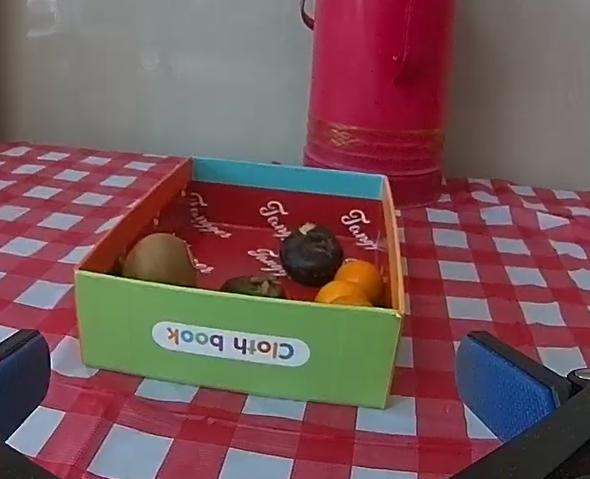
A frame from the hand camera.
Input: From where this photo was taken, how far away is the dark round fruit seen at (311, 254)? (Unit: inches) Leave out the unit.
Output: 17
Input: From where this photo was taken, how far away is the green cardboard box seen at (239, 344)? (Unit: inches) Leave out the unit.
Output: 12
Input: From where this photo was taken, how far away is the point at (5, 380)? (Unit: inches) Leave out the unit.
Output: 4
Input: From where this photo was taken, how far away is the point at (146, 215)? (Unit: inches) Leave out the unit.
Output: 16
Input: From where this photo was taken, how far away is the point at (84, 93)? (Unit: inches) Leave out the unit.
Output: 30
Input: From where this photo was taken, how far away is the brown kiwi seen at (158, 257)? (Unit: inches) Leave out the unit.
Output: 14
